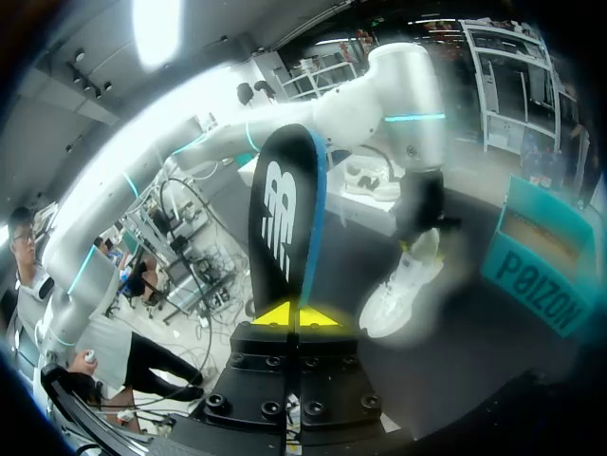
Input: From where this photo was taken, how far away is the surface at 219,189?
Output: 170 centimeters
Input: From where this photo was taken, how far away is the surface at 285,376?
Output: 6 centimeters
Input: From where this photo was taken, how far away is the surface at 157,99?
Output: 273 centimeters
Input: From where this photo was taken, how far away is the surface at 388,108?
Output: 22 centimeters
Input: From where this photo was taken, how far away is the surface at 230,72?
Output: 341 centimeters
Input: From where this photo was taken, how far away is the surface at 294,72?
Output: 405 centimeters
Input: The surface at 285,376 and the surface at 230,72: distance?
Output: 520 centimeters
